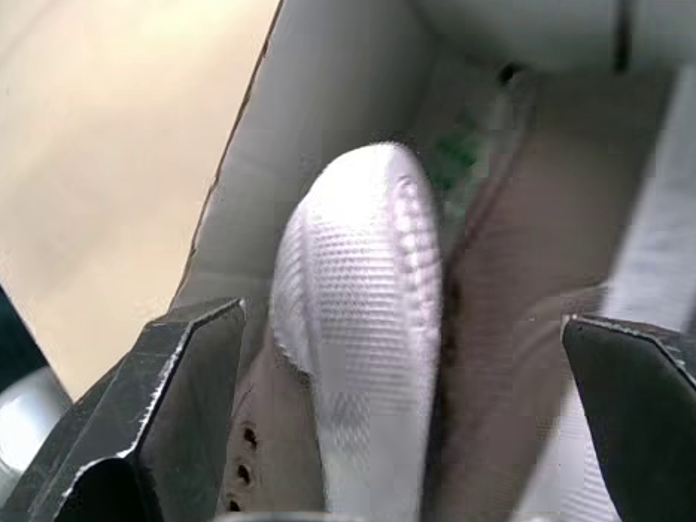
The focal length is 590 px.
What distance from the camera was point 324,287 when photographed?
135 mm

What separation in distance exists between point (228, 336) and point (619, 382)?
0.06 meters

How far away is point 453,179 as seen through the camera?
0.537 ft

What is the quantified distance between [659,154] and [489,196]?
4.0 cm

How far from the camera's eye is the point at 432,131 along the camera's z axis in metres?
0.18

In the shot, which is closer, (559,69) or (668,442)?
(668,442)

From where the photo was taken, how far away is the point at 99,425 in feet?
0.20

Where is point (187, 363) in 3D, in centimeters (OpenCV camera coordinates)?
(-2.0, 1.3, 7.2)

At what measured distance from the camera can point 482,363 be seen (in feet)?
0.48

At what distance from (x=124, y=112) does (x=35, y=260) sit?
79 mm

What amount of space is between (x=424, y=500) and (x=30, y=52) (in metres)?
0.27

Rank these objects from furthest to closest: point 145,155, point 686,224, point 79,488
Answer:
point 145,155 → point 686,224 → point 79,488

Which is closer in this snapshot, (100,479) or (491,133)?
(100,479)

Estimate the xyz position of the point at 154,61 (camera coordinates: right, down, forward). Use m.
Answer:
(-0.080, -0.082, 0.250)

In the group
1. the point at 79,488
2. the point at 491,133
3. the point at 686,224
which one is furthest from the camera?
the point at 491,133

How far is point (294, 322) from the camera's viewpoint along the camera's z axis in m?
0.14

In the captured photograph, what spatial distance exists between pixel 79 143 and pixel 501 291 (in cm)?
20.3

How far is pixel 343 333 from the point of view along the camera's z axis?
13.3cm

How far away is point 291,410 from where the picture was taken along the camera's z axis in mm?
154

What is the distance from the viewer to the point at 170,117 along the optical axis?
244mm

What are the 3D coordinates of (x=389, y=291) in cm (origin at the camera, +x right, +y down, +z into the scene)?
(0.9, 0.7, 12.8)

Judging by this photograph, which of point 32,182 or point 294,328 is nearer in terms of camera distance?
point 294,328

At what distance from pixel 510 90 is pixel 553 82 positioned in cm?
1.3
